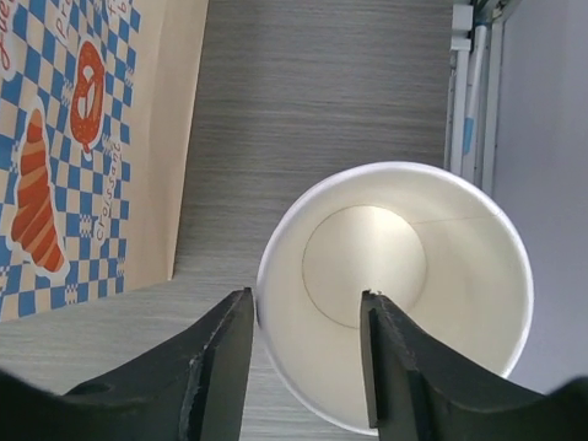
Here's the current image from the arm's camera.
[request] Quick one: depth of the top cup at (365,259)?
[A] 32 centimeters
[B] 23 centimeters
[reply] B
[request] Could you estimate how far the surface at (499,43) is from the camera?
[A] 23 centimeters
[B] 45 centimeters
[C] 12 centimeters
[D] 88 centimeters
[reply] B
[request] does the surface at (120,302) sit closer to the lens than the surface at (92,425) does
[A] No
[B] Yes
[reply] A
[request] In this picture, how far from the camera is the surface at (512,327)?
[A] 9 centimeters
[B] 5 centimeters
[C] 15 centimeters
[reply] C
